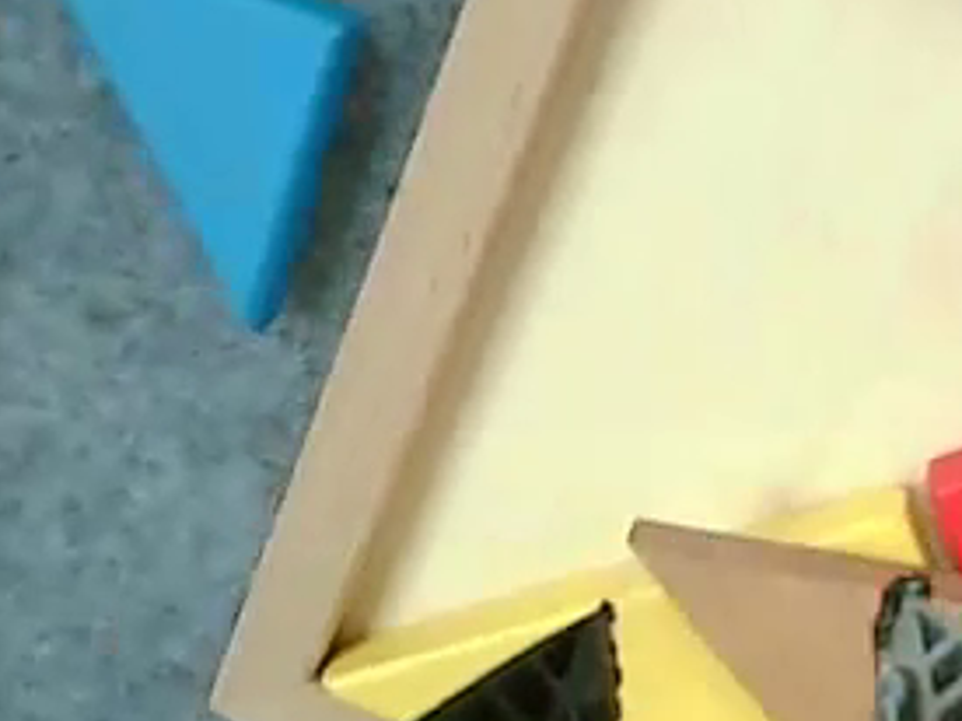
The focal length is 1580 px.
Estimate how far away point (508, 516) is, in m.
0.175
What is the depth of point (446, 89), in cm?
15.2
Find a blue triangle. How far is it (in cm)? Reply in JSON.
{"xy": [229, 61], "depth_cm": 15.3}
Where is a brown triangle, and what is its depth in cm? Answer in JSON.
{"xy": [788, 614], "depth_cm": 16.1}
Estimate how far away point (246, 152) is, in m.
0.156
